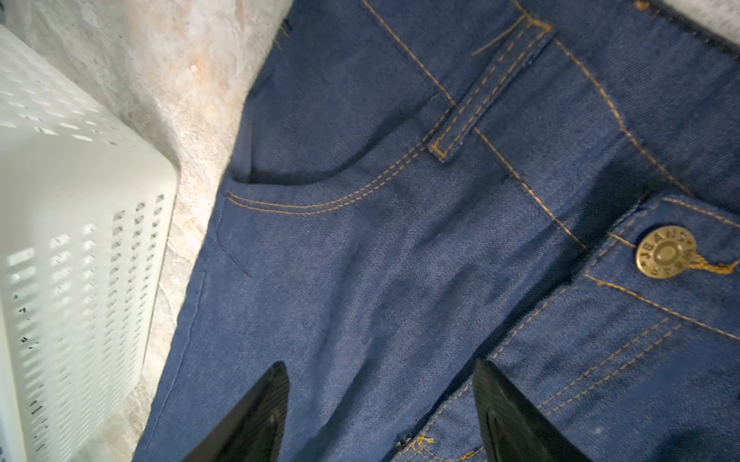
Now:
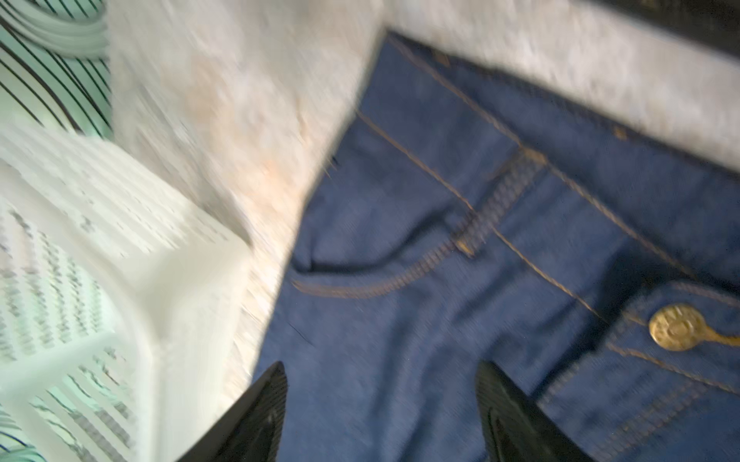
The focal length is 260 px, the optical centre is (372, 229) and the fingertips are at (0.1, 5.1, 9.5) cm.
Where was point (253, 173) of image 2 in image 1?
[179, 70]
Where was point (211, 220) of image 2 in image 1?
[128, 129]
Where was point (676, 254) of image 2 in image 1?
[675, 169]
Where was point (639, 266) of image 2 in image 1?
[633, 180]
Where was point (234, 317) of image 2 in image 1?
[159, 255]
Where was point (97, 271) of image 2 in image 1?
out of view
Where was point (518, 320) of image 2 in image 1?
[487, 247]
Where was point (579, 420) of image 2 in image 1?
[538, 365]
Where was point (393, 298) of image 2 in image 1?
[347, 217]
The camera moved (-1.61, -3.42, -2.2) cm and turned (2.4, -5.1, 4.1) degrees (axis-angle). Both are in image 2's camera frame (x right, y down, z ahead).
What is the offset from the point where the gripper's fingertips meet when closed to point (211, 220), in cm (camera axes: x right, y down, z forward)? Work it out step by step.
Match in image 1: (128, 129)
Lens distortion: small, but non-square pixels can throw off triangulation
Estimated depth ≈ 21.3 cm
Right of the camera = (x − centre x) × depth ÷ focal length = (211 − 372) × 21.3 ÷ 260 = -13.2 cm
Down from the camera = (y − centre y) × depth ÷ focal length = (220 − 229) × 21.3 ÷ 260 = -0.7 cm
From the fingertips = (right, down, depth) − fingertips = (-13.2, -0.7, 21.3) − (0.1, 5.1, 9.5) = (-13.3, -5.8, 11.8) cm
Between the fingers? no
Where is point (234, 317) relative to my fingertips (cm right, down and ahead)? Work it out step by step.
Match in image 1: (159, 255)
Lens distortion: small, but non-square pixels can throw off triangulation
Estimated depth ≈ 24.1 cm
Right of the camera ≈ -12.9 cm
Down from the camera ≈ 7.6 cm
From the fingertips = (right, down, depth) − fingertips = (-12.9, 7.6, 24.1) − (0.1, 5.1, 9.5) = (-13.0, 2.5, 14.6) cm
Between the fingers? no
